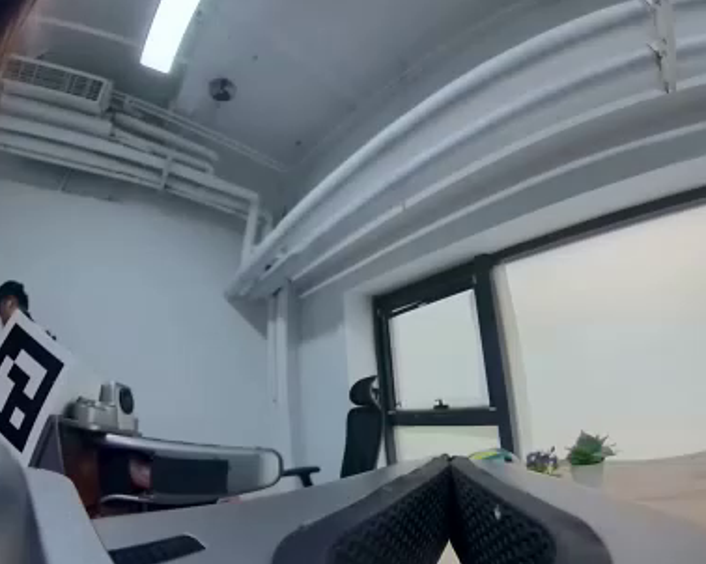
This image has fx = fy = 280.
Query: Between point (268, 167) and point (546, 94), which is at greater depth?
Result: Point (268, 167)
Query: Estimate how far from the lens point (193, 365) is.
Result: 7.0 feet
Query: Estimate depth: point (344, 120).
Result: 7.7 feet
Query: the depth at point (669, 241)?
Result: 2.4 feet
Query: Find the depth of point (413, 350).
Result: 5.9 feet
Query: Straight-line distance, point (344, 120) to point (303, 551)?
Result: 8.9 feet
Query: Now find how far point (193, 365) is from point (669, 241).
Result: 10.0 feet
